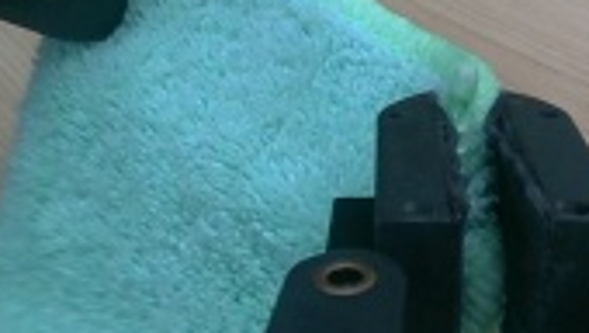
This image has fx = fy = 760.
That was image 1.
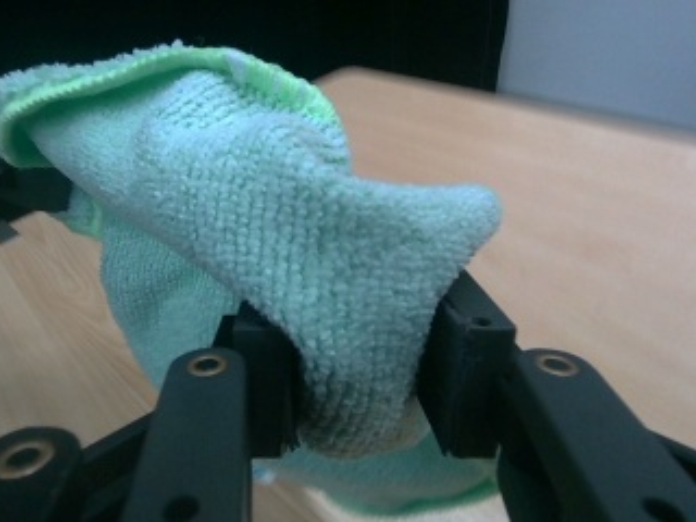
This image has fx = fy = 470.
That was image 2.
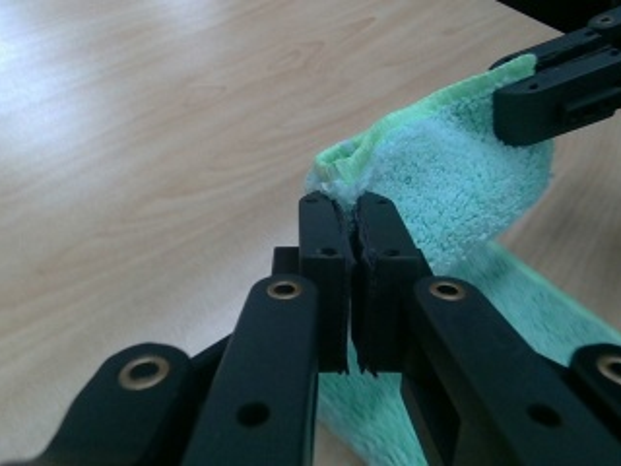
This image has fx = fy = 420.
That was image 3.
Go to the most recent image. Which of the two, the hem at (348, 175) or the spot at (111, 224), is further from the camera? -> spot at (111, 224)
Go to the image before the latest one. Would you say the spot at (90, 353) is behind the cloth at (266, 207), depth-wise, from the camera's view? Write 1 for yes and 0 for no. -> 1
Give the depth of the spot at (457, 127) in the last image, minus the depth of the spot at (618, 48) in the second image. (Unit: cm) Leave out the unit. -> -143.5
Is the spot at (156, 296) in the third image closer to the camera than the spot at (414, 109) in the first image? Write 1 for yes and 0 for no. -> 0
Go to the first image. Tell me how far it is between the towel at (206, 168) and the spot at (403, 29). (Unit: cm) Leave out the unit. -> 4.3
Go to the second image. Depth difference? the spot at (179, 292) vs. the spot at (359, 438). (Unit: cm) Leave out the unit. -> 2.4
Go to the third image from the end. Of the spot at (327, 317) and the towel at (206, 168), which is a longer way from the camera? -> towel at (206, 168)
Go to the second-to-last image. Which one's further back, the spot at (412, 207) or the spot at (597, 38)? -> spot at (597, 38)
